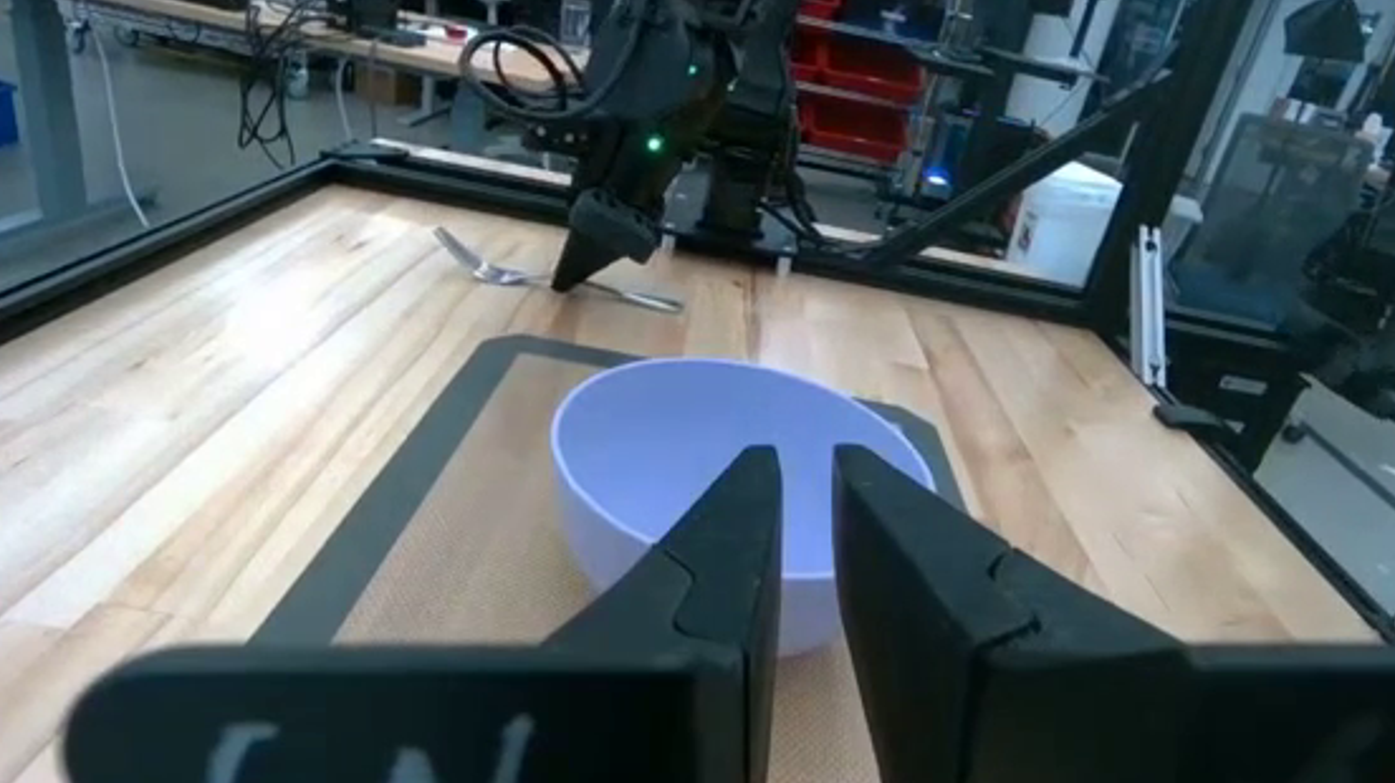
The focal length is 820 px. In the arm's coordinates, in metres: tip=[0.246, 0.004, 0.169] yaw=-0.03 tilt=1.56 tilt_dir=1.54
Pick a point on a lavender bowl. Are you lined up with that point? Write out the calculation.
Lavender bowl: at (660, 445)
Going straight down, the gripper lands: below the picture
Error right in the picture ≈ -0.021 m
Error up in the picture ≈ 0.235 m
Picture right, in the arm's axes = (cos(yaw), sin(yaw)) = (cos(-0.03), sin(-0.03)) = (1.000, -0.030)
Picture up, in the arm's axes = (-sin(yaw), cos(yaw)) = (0.030, 1.000)
Move = error right * picture right + error up * picture up = -0.021 * (1.000, -0.030) + 0.235 * (0.030, 1.000) = (-0.014, 0.236) m
Goal = tip + move = (0.246, 0.004) + (-0.014, 0.236) = (0.232, 0.240) m
Distance to move = sqrt((-0.014)^2 + 0.236^2) = 0.236 m
Lined up (within 0.02 m)? 0.236 >= 0.02, so no
